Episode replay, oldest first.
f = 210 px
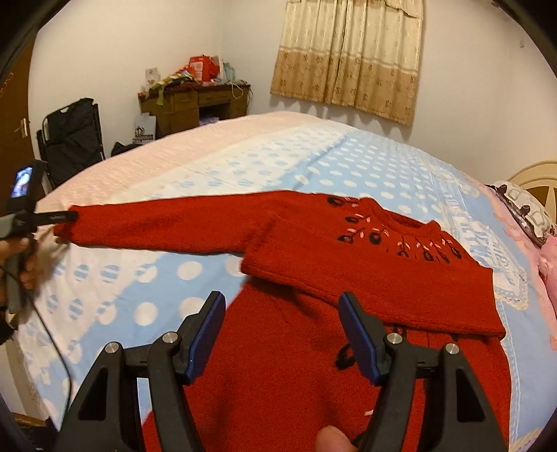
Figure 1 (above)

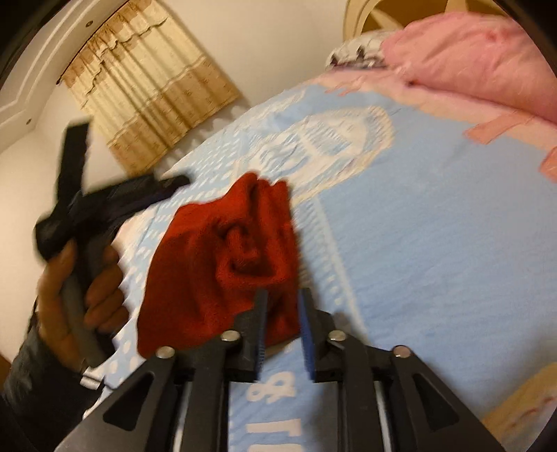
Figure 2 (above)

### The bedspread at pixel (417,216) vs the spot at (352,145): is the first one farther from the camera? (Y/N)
N

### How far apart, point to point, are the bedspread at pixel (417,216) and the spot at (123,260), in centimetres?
75.3

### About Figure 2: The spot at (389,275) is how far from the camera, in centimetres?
12.8

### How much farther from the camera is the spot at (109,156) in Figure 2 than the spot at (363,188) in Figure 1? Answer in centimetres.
130.0

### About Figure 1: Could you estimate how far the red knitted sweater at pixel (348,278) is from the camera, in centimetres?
21.2

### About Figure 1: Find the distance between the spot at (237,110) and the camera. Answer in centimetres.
209.0

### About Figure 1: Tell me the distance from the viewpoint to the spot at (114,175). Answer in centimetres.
38.0

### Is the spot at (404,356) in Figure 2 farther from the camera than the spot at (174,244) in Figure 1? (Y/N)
N

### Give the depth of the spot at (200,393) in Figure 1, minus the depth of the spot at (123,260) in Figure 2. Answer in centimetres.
-42.8

